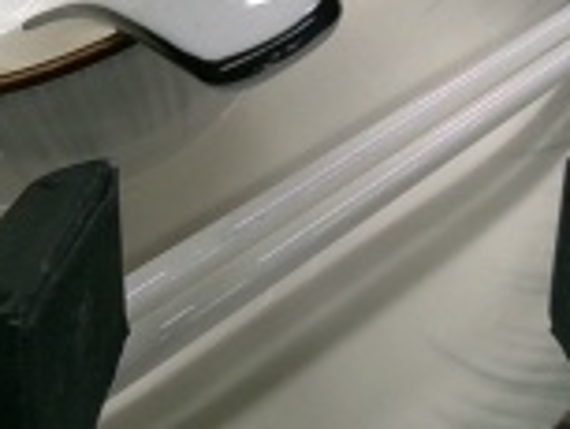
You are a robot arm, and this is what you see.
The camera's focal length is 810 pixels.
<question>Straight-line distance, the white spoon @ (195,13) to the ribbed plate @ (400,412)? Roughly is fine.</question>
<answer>8 centimetres.</answer>
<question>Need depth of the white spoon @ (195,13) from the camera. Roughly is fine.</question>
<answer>8 centimetres.</answer>
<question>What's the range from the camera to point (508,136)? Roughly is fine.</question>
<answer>17 centimetres.</answer>
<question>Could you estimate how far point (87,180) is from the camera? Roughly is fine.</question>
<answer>9 centimetres.</answer>
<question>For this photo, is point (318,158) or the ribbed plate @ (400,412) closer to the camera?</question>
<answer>The ribbed plate @ (400,412).</answer>
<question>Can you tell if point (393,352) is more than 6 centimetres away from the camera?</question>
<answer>Yes.</answer>
